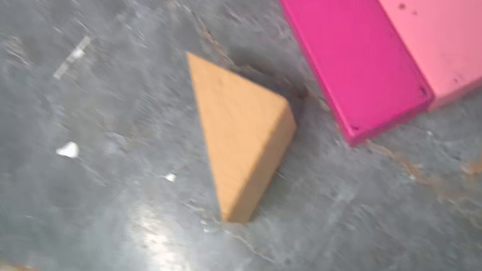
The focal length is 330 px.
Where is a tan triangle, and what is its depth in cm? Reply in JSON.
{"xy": [246, 117], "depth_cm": 10.6}
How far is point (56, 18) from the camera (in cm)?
17.4
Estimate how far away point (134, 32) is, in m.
0.159
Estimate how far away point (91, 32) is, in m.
0.166
